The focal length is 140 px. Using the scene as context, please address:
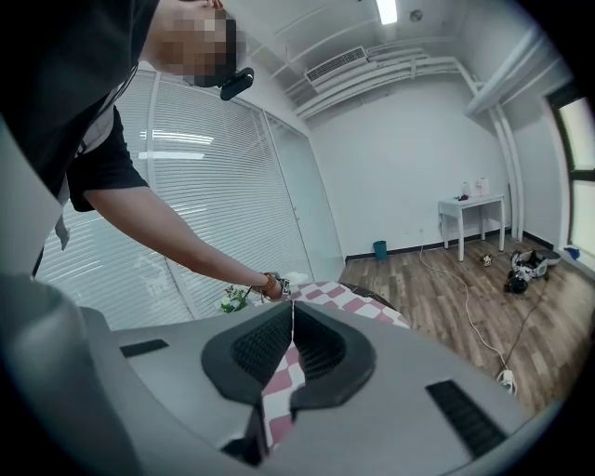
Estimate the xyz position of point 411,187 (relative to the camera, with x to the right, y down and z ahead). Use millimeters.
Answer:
(1781, -738, 1771)

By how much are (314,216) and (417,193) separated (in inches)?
67.23

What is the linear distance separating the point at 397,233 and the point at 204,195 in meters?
2.605

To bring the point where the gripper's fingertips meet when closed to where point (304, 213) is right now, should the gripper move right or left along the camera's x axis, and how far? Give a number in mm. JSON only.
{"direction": "right", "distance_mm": 92}

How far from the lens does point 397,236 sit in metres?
2.072

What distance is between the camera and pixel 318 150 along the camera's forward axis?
2278 mm

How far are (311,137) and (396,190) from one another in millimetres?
1728

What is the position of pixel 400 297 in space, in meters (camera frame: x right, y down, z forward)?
(1.122, 0.688, 1.249)

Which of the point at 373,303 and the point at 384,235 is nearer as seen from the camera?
the point at 373,303

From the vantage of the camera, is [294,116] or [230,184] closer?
[230,184]

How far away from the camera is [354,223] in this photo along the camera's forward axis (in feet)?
7.643

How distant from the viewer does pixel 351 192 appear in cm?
222.2

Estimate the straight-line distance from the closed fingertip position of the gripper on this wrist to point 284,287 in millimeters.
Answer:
408

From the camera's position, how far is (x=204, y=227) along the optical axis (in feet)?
2.252

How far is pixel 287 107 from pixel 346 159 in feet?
4.138

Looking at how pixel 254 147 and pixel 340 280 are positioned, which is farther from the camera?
pixel 340 280

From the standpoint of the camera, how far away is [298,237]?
1395 millimetres

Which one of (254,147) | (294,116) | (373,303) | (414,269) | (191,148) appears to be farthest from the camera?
(294,116)

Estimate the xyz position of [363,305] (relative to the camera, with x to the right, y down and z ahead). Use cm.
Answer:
(26.0, 27.4, 48.1)

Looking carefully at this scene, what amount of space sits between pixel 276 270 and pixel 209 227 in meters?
0.583

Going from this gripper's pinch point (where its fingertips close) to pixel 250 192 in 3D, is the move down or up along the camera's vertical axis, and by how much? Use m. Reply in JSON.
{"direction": "up", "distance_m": 0.364}

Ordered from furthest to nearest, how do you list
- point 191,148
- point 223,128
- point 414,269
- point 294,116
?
point 294,116 > point 414,269 > point 223,128 > point 191,148

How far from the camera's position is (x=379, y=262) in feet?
6.897

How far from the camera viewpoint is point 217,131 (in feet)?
2.643

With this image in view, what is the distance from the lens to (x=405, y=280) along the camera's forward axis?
4.793ft

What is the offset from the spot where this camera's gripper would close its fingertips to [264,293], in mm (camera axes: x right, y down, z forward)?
(-107, 153, 360)

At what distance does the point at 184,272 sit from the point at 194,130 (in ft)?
2.882
